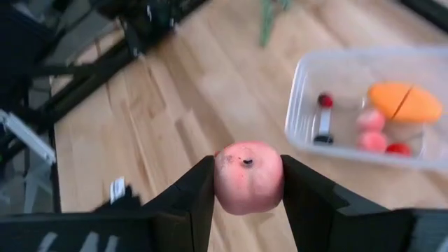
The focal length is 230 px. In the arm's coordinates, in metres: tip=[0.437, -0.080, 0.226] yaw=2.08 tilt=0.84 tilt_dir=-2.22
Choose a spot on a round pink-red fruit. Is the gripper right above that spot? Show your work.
Round pink-red fruit: pixel (249, 174)
Going straight down, the gripper lands at: (250, 165)
Offset right in the picture ≈ 0.006 m
Offset up in the picture ≈ -0.008 m
Picture right, in the arm's axes = (cos(yaw), sin(yaw)) = (cos(2.08), sin(2.08)) = (-0.487, 0.873)
Picture up, in the arm's axes = (-sin(yaw), cos(yaw)) = (-0.873, -0.487)
Move = offset right * picture right + offset up * picture up = 0.006 * (-0.487, 0.873) + (-0.008) * (-0.873, -0.487) = (0.004, 0.009) m
New position = tip + move = (0.437, -0.080) + (0.004, 0.009) = (0.441, -0.071) m
Distance to move = sqrt(0.004^2 + 0.009^2) = 0.010 m
Lined up (within 0.02 m)? 0.010 < 0.02, so yes
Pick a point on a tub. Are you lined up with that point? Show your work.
Tub: pixel (364, 105)
Going straight down, the gripper lands at: (250, 165)
Offset right in the picture ≈ 0.092 m
Offset up in the picture ≈ 0.124 m
Picture right, in the arm's axes = (cos(yaw), sin(yaw)) = (cos(2.08), sin(2.08)) = (-0.487, 0.873)
Picture up, in the arm's axes = (-sin(yaw), cos(yaw)) = (-0.873, -0.487)
Move = offset right * picture right + offset up * picture up = 0.092 * (-0.487, 0.873) + 0.124 * (-0.873, -0.487) = (-0.153, 0.020) m
New position = tip + move = (0.437, -0.080) + (-0.153, 0.020) = (0.284, -0.060) m
Distance to move = sqrt((-0.153)^2 + 0.020^2) = 0.154 m
Lined up (within 0.02 m)? 0.154 >= 0.02, so no
